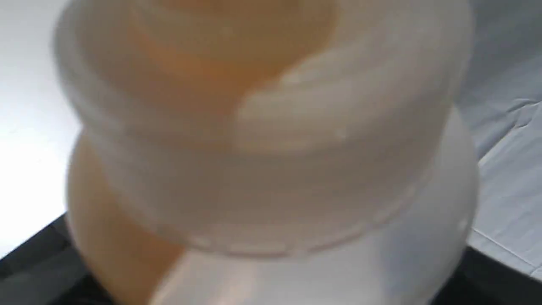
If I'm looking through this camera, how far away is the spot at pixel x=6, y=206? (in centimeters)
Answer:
30.4 cm.
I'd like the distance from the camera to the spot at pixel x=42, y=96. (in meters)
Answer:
0.270 m.
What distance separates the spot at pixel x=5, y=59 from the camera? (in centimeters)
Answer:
22.8 cm.
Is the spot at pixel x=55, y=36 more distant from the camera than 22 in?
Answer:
No.
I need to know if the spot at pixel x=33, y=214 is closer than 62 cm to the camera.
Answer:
Yes.
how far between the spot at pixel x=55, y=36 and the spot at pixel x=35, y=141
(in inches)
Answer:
3.5 in.
